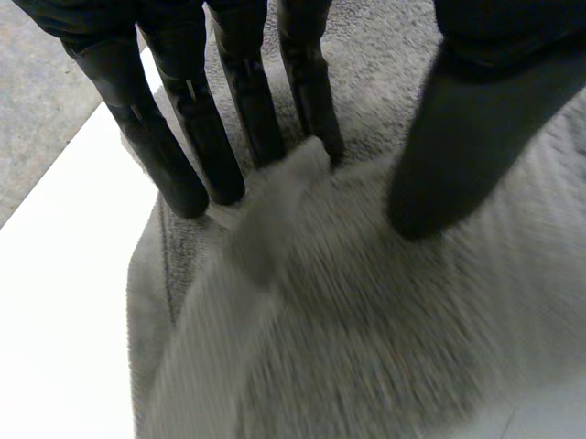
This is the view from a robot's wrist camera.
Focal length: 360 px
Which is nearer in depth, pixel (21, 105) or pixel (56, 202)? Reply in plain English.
Of pixel (21, 105) and pixel (56, 202), the one in front from the camera's view is pixel (56, 202).
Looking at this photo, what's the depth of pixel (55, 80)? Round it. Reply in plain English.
The camera is separated from pixel (55, 80) by 45 centimeters.
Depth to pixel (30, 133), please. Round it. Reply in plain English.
Pixel (30, 133) lies at roughly 45 centimeters from the camera.
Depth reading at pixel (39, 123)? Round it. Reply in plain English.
The depth of pixel (39, 123) is 45 centimeters.
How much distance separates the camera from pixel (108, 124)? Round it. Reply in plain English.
From where the picture was taken, pixel (108, 124) is about 41 centimeters away.
